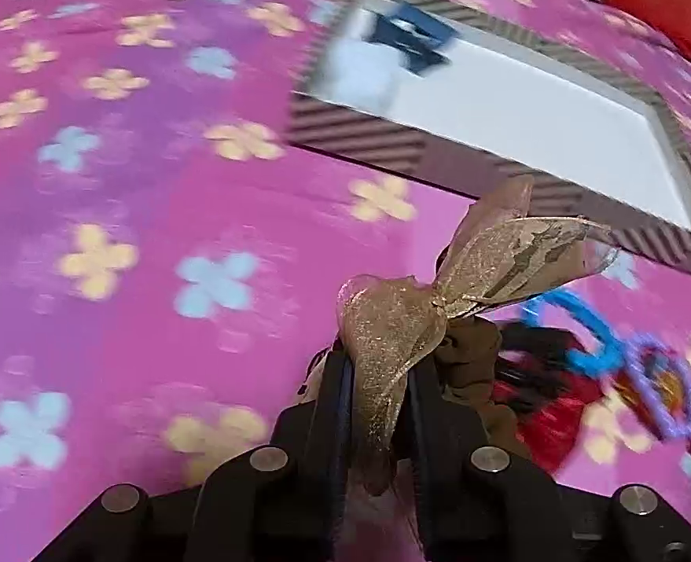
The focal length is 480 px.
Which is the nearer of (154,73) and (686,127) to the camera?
(154,73)

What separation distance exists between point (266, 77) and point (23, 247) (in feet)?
0.671

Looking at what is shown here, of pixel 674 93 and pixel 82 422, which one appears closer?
pixel 82 422

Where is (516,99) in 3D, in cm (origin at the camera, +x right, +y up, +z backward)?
(14.5, 15.4, -37.3)

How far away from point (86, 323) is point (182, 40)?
0.803 ft

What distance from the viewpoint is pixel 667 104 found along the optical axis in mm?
385

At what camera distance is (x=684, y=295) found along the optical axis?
283 mm

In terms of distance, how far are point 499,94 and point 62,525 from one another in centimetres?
41.3

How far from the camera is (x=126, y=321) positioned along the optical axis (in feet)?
0.666

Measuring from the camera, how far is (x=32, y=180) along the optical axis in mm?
232

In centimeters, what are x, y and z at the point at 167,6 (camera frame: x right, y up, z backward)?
(-16.5, 24.0, -36.2)

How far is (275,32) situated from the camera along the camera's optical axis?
35.8cm

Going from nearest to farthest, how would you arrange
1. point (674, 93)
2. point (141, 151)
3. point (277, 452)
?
point (277, 452) < point (141, 151) < point (674, 93)

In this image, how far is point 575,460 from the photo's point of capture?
203 millimetres

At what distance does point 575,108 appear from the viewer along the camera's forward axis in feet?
1.284

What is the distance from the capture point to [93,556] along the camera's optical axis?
0.057 m

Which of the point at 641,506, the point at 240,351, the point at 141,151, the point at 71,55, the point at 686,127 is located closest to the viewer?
the point at 641,506

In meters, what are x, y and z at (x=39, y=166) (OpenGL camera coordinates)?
(-0.182, 0.063, -0.239)

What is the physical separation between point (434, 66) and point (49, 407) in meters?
0.367

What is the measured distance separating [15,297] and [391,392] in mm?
192

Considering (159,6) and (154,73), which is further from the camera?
(159,6)

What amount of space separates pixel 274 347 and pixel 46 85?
257 millimetres

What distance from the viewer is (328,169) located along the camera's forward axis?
28.0 centimetres
